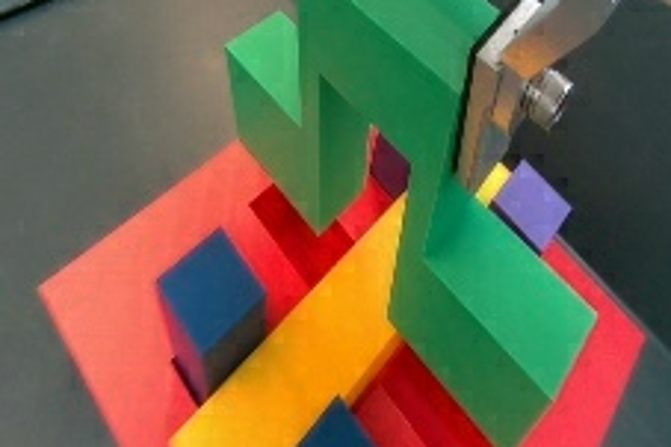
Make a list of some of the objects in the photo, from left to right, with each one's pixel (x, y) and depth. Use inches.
blue block: [214, 306]; 6.8 in
purple block: [391, 173]; 10.6 in
yellow block: [495, 182]; 10.3 in
purple block: [527, 202]; 8.8 in

